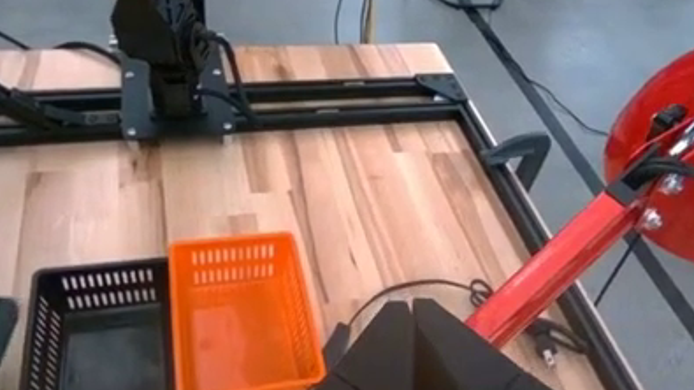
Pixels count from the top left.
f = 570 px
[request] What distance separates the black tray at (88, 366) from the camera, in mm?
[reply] Approx. 477 mm
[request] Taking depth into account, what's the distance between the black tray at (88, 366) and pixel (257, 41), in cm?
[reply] Approx. 206.1 cm
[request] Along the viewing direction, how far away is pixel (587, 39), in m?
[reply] Approx. 2.822 m
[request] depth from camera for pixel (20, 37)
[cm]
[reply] Approx. 208.6 cm
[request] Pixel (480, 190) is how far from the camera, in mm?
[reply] Approx. 694 mm
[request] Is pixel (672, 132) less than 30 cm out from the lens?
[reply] Yes
